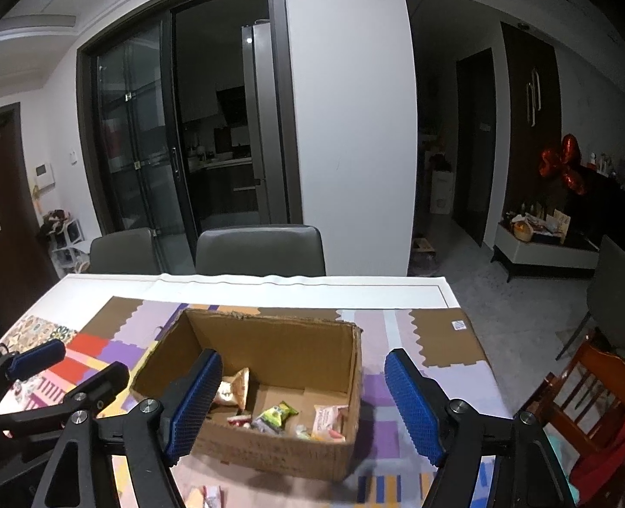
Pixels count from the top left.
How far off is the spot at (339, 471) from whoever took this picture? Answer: Around 20 cm.
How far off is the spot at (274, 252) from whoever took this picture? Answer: Around 71 cm.
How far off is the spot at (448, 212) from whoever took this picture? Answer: Around 322 cm.
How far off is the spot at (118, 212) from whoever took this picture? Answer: Around 162 cm.
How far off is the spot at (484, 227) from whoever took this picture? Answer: Around 234 cm.
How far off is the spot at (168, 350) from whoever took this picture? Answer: Around 28 cm.
